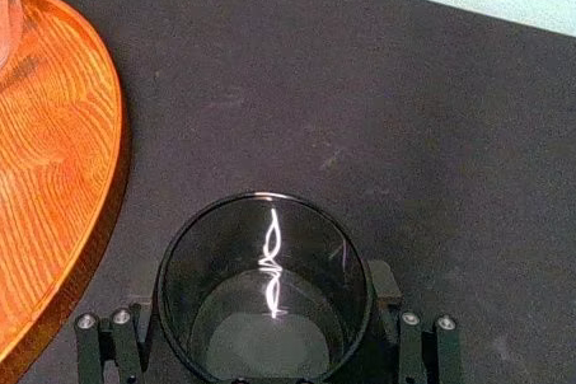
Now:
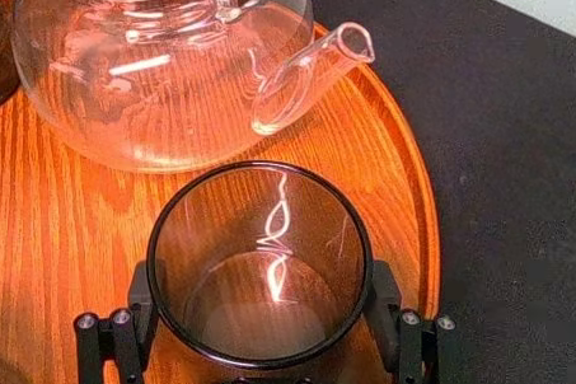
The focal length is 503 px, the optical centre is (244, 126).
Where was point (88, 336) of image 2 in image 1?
on the gripper
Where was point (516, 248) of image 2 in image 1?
[194, 108]
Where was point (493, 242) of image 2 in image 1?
[178, 108]
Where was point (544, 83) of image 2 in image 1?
out of view
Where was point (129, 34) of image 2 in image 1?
out of view
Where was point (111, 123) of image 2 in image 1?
out of view
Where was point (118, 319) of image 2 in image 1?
on the gripper
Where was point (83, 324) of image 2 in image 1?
on the gripper
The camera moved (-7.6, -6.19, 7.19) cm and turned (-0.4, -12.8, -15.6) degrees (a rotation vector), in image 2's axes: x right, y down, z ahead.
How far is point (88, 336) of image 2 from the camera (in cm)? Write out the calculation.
Match in image 1: it moves with the camera, so can't triangulate
Depth by eye ≈ 14.6 cm
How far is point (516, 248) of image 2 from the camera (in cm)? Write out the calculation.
Match in image 1: (194, 108)
Lens distortion: small
Corrected for the turn = (194, 108) rotated by (0.4, 12.8, 15.6) degrees = (313, 107)
Shift in x = 313 - 516 = -203 px
Pixels from centre = 313 - 244 = 69 px
Depth = (focal length * move right - pixels from centre * move ahead) / shift = (503 * (-7.6) - 69 * 7.19) / (-203) = (-3822.8 - 496.11) / (-203) = -4318.91 / (-203) = 21.3 cm
